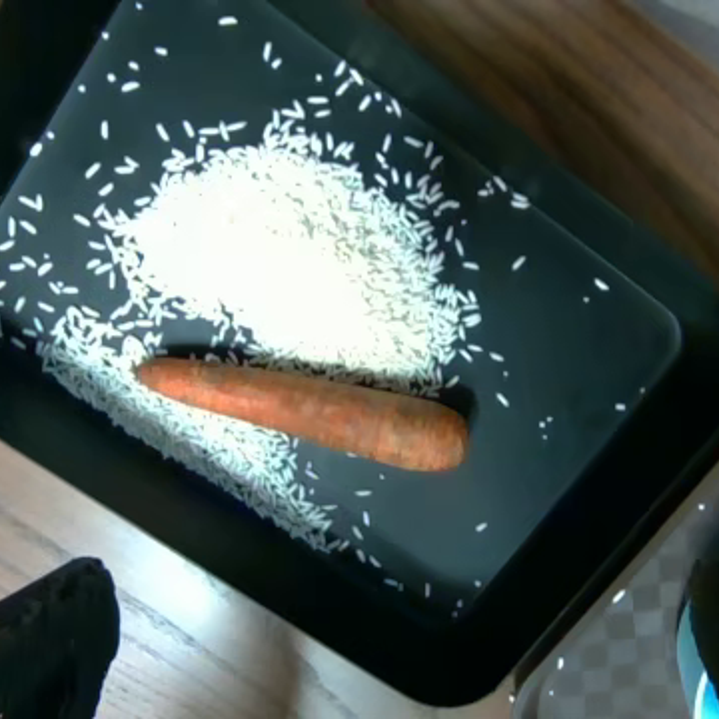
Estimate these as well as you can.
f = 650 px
Looking at the carrot stick, how wide is it? Answer in meters.
Answer: 0.02m
how long the carrot stick is? Answer in meters.
Answer: 0.13m
Give me the direct distance from the carrot stick at (400, 430) to the black tray at (618, 462). Answer in meters.
Answer: 0.09m
Guess how far the black tray at (618, 462) is from the lens. Answer in meters.
Answer: 0.26m
